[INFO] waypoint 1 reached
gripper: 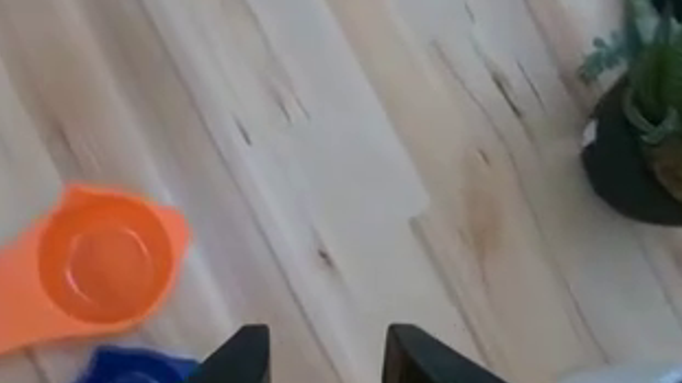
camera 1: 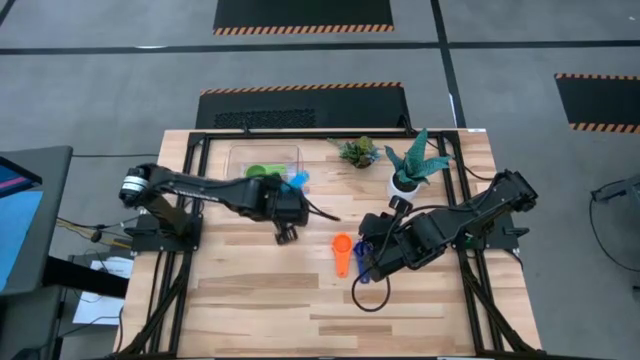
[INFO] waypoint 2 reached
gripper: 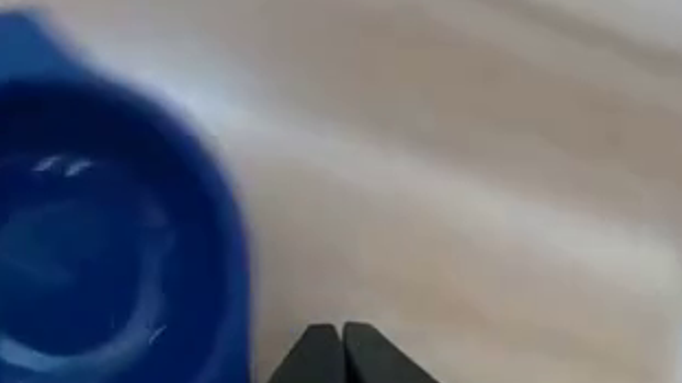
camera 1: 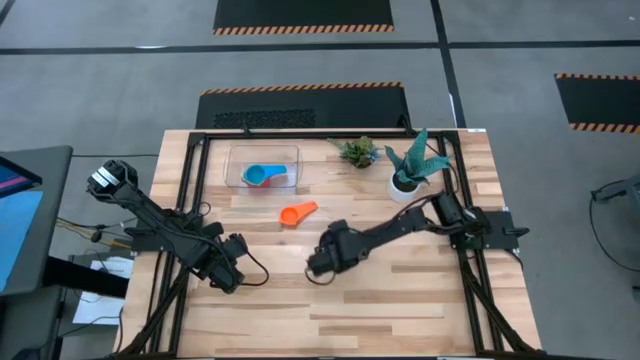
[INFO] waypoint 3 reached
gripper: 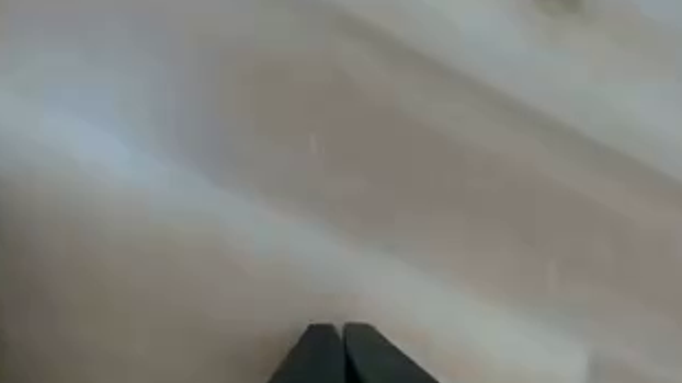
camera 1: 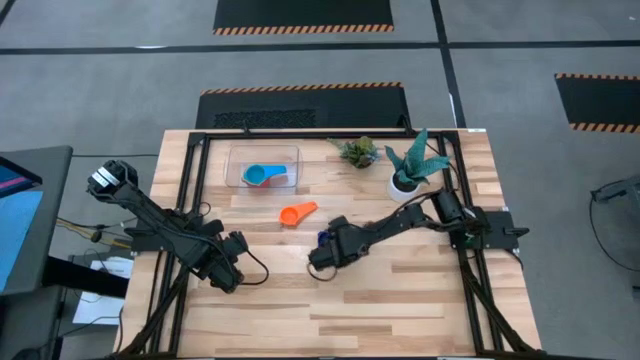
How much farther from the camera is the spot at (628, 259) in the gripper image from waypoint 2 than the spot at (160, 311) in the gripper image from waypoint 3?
2.7 centimetres
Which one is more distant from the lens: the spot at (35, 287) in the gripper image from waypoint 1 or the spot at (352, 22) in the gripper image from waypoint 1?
the spot at (352, 22) in the gripper image from waypoint 1
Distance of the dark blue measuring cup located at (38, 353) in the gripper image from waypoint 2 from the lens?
about 10.4 centimetres
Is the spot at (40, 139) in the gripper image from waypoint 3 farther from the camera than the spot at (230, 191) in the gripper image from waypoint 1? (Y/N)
N
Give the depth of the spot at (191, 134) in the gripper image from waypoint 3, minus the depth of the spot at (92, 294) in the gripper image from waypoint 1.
-18.9 centimetres
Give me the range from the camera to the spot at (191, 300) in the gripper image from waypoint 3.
about 10.3 centimetres
